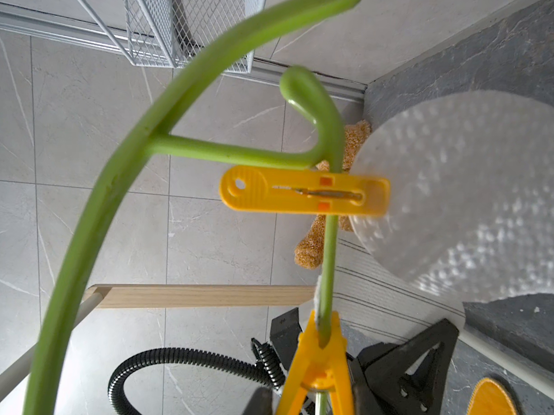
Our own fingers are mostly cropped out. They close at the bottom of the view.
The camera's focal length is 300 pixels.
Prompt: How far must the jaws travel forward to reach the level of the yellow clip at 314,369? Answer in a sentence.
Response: In the gripper's forward direction, the gap from the tips to the yellow clip at 314,369 measures 1.3 cm.

